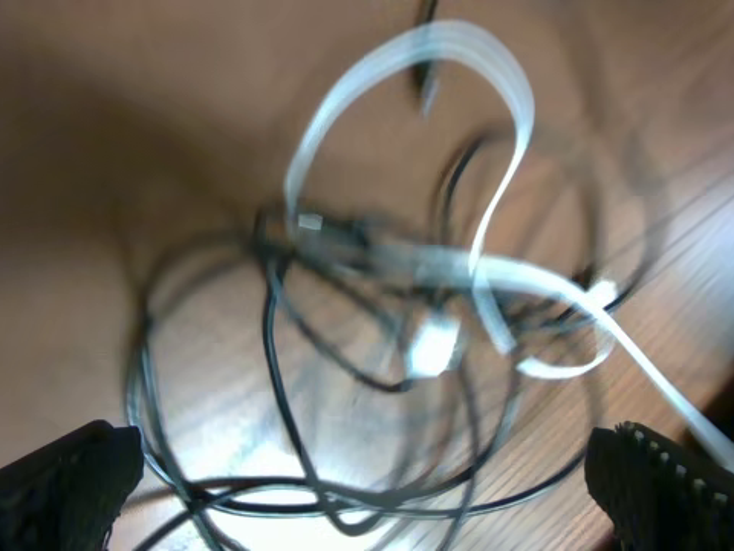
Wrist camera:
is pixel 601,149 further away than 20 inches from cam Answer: no
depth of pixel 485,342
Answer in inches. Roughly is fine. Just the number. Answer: 11
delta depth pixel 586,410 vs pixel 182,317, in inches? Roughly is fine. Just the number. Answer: 3
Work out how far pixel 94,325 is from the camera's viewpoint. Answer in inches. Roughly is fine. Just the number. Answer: 9
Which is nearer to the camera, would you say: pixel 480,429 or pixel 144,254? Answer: pixel 144,254
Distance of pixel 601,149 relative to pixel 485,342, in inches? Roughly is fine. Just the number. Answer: 6
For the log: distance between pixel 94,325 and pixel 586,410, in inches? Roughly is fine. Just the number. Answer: 11
